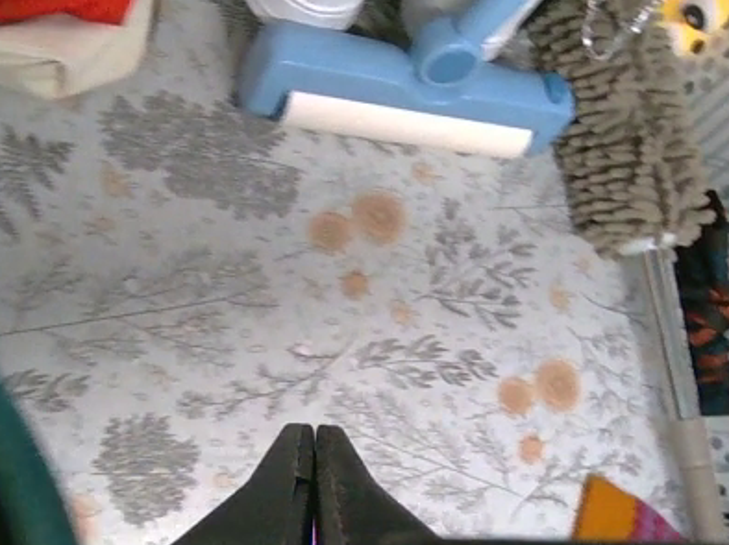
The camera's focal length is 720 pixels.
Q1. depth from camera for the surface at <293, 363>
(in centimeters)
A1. 44.7 cm.

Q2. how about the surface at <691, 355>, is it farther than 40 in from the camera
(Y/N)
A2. N.

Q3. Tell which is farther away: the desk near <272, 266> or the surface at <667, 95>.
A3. The surface at <667, 95>.

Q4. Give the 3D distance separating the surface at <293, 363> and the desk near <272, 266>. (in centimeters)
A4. 6.3 cm.

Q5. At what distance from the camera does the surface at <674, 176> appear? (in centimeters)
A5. 54.8 cm.

